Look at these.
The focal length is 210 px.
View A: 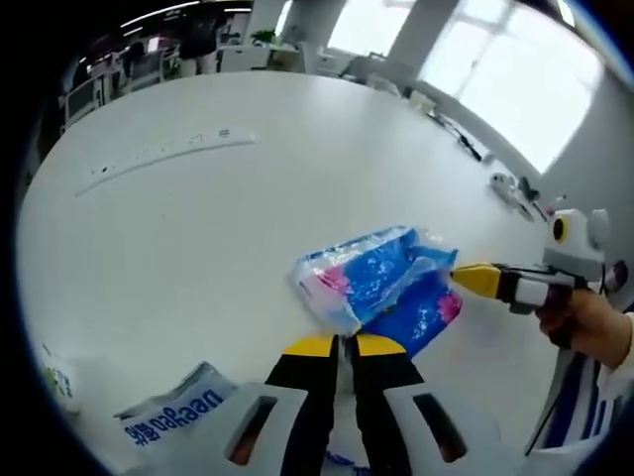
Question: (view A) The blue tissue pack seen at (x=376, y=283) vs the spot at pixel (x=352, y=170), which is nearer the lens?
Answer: The blue tissue pack seen at (x=376, y=283).

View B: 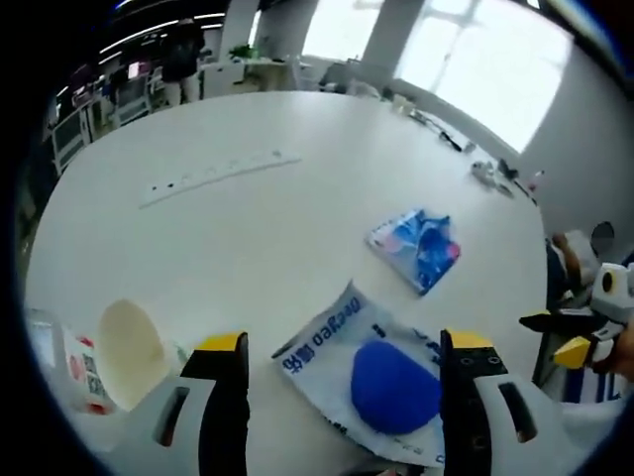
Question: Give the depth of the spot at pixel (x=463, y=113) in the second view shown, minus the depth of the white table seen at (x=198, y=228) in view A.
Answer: 1427 mm.

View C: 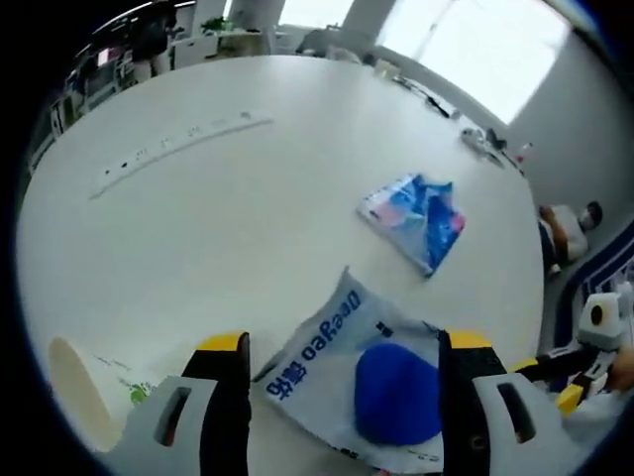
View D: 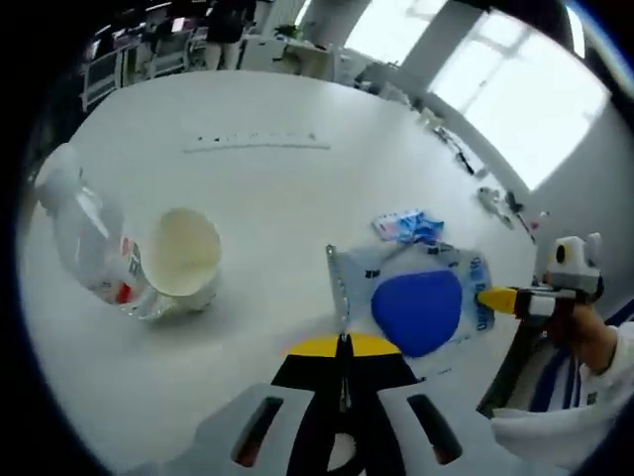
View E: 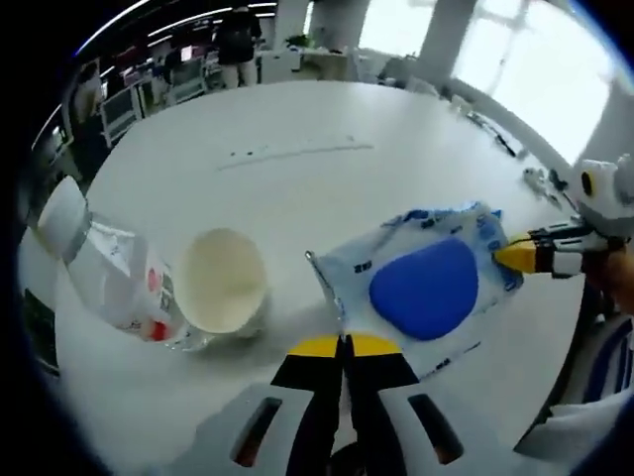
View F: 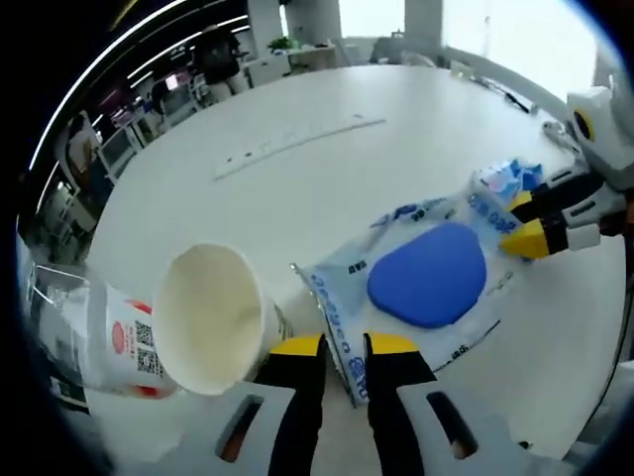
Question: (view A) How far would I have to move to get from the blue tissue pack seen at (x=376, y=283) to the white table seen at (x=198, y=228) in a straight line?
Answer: 152 mm.

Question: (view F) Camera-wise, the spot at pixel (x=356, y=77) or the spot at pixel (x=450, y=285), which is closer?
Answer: The spot at pixel (x=450, y=285).

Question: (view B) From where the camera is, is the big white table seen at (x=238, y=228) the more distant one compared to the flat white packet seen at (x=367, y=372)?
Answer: Yep.

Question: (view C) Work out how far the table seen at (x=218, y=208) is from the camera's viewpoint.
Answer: 169 mm.

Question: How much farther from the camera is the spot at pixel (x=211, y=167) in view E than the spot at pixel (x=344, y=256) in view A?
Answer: 130 mm.

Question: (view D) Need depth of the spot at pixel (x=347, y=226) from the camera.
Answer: 308 mm.

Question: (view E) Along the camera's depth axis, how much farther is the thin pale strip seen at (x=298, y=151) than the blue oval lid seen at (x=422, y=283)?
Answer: 190 mm.

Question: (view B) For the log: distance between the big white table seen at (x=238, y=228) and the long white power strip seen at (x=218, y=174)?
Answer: 129 mm.

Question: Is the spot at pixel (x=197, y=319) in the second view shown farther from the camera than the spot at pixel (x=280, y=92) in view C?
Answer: Nope.

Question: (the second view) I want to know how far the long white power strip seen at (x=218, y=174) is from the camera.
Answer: 286 mm.

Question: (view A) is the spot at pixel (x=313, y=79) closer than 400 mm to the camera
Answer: Nope.

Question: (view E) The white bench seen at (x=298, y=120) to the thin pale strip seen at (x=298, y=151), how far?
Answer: 146 mm.

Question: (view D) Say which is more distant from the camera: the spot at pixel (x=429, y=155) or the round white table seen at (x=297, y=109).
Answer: The spot at pixel (x=429, y=155).

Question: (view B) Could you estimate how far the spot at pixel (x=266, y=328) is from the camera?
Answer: 175 mm.

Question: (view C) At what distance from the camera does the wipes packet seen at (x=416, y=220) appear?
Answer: 181 mm.

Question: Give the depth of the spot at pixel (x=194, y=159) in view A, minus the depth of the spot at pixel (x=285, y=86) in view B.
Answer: -2175 mm.

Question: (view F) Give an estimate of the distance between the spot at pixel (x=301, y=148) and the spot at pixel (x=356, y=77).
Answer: 487 mm.

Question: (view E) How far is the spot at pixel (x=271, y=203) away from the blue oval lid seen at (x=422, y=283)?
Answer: 205 mm.

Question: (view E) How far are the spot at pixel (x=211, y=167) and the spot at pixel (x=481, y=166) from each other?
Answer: 650 mm.

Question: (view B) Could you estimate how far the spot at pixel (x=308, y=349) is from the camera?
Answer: 160 mm.

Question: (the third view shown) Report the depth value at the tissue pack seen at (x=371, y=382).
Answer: 124 mm.

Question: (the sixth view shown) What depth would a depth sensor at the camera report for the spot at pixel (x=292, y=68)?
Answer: 3223 mm.

